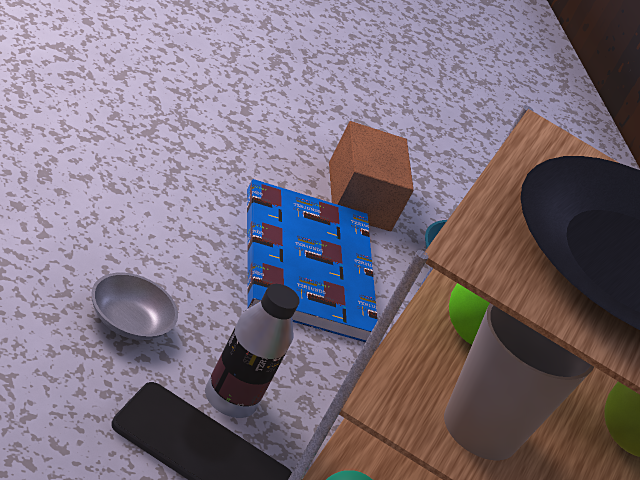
measured depth of point column 152, row 427: 1.43 m.
the book at column 312, row 258 camera distance: 1.69 m.
lens-to-cup at column 509, row 387 distance: 1.27 m.
d(the book at column 312, row 258, the bottle at column 253, row 353): 0.26 m.
range the phone at column 191, row 439 to the cup at column 509, row 387: 0.31 m.
distance from camera to the phone at column 191, row 439: 1.44 m.
